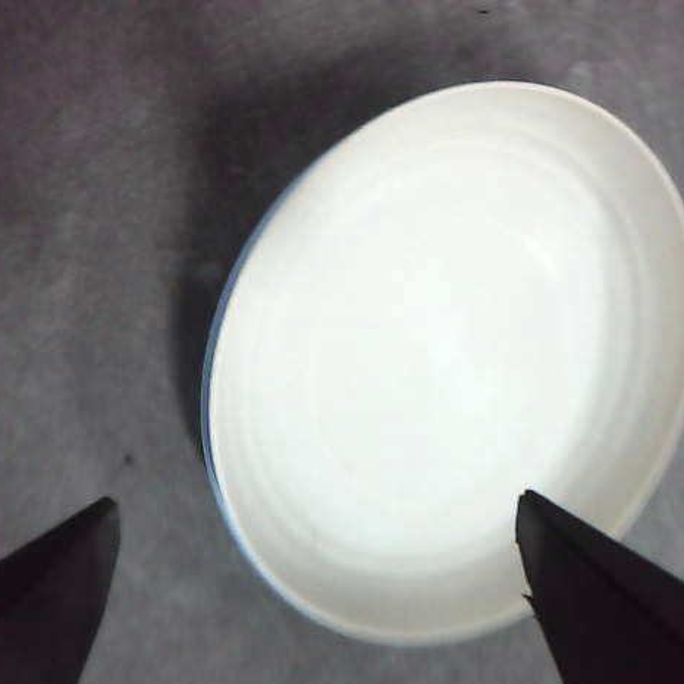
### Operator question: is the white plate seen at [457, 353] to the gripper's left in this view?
no

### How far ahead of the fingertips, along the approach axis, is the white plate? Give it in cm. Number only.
13.9

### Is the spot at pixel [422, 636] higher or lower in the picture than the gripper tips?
lower

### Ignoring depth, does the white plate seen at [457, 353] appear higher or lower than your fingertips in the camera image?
higher

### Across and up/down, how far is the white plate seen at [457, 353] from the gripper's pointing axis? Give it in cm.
5.2 right and 2.0 down

